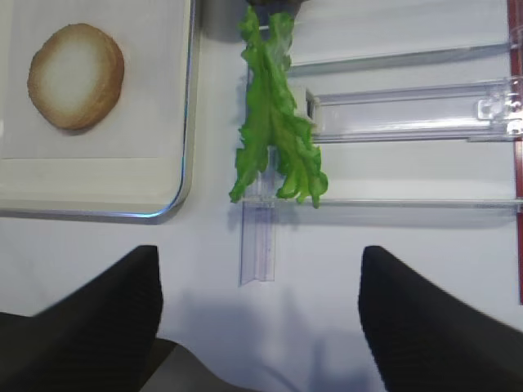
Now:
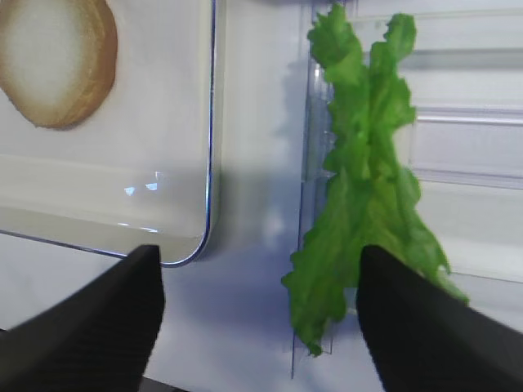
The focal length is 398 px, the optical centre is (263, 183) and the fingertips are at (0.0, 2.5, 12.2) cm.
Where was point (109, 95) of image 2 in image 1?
[114, 107]
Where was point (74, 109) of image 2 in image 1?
[89, 113]
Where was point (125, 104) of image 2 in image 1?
[126, 112]
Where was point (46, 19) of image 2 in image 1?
[75, 54]
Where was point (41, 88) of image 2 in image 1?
[66, 100]
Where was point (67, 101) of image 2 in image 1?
[84, 107]
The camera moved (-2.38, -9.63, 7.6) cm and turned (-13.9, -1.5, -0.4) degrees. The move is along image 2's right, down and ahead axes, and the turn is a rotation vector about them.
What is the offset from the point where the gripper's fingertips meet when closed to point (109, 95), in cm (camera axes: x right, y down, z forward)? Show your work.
In image 1: (114, 107)
Lens distortion: small
With the camera's turn undone = (114, 107) rotated by (13.9, 1.5, 0.4) degrees = (115, 0)
Shift in y = 0 - 95 = -95 px
Pixels from centre = 0 - 183 = -183 px
Depth = (focal length × move down - pixels from centre × move ahead) / shift = (398 × (-9.63) - (-183) × 7.6) / (-95) = (-3832.74 - (-1390.8)) / (-95) = -2441.94 / (-95) = 25.7 cm
Right of the camera = (x - centre x) × depth / focal length = (109 - 263) × 25.7 / 398 = -9.9 cm
Down from the camera = (y - centre y) × depth / focal length = (95 - 183) × 25.7 / 398 = -5.7 cm
Offset = (right, down, depth) - fingertips = (-9.9, -5.7, 25.7) - (0.0, 2.5, 12.2) = (-9.9, -8.2, 13.5) cm
Would closing now pinch that exact spot? no
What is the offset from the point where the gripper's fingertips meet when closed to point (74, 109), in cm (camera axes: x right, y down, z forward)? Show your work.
In image 1: (89, 113)
Lens distortion: small
With the camera's turn undone = (89, 113) rotated by (13.9, 1.5, 0.4) degrees = (89, 7)
Shift in y = 7 - 109 = -102 px
Pixels from centre = 7 - 183 = -176 px
Depth = (focal length × move down - pixels from centre × move ahead) / shift = (398 × (-9.63) - (-176) × 7.6) / (-102) = (-3832.74 - (-1337.6)) / (-102) = -2495.14 / (-102) = 24.5 cm
Right of the camera = (x - centre x) × depth / focal length = (74 - 263) × 24.5 / 398 = -11.6 cm
Down from the camera = (y - centre y) × depth / focal length = (109 - 183) × 24.5 / 398 = -4.6 cm
Offset = (right, down, depth) - fingertips = (-11.6, -4.6, 24.5) - (0.0, 2.5, 12.2) = (-11.6, -7.1, 12.3) cm
Would closing now pinch that exact spot? no
